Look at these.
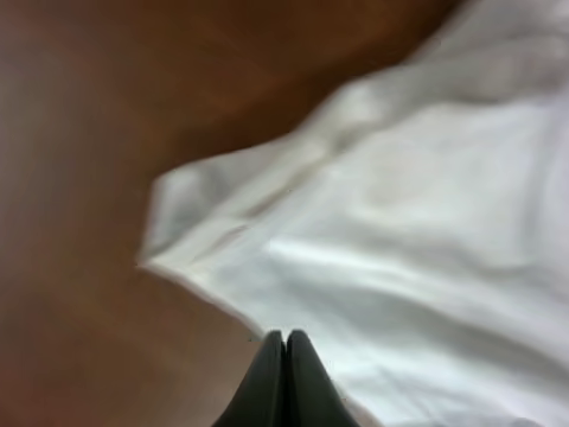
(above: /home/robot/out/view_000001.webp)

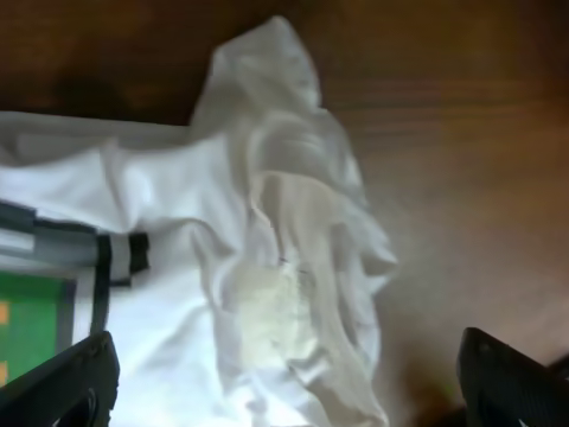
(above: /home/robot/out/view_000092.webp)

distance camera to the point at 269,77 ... 0.210 metres
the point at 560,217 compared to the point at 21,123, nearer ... the point at 21,123
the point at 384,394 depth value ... 0.337 metres
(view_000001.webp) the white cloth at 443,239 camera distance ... 0.154 metres
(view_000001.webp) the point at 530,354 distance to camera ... 0.176 metres
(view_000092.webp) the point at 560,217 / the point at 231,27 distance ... 0.371 metres
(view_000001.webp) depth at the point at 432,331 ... 0.169 metres
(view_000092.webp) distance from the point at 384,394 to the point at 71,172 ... 0.305 metres
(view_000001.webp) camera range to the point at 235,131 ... 0.146 metres
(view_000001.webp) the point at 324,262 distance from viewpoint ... 0.153 metres
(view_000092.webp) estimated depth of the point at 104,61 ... 0.182 metres
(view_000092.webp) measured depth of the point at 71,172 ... 0.170 metres
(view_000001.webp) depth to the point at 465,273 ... 0.160 metres
